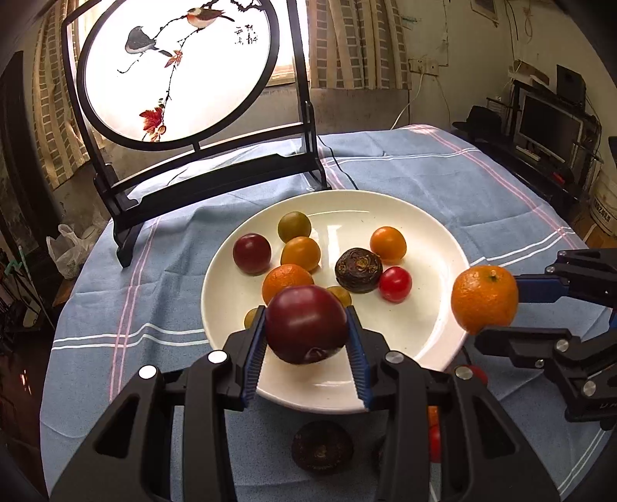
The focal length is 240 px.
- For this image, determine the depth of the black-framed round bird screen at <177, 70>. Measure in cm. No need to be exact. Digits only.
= 21
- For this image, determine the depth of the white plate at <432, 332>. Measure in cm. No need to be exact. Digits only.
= 17
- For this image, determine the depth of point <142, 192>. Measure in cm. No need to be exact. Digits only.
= 45
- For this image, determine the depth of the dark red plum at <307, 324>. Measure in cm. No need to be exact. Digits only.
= 9
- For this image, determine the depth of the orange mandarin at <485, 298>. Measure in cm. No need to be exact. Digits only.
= 9
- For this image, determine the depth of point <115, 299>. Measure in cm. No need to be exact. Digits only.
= 24
